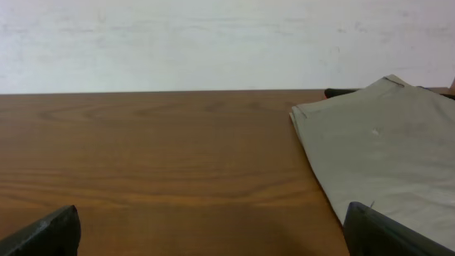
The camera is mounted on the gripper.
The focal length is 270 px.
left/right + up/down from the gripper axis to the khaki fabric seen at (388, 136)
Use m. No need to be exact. 0.26 m to the right, 0.10 m down
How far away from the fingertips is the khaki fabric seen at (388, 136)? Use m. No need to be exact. About 0.40 m
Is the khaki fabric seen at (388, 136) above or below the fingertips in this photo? Above
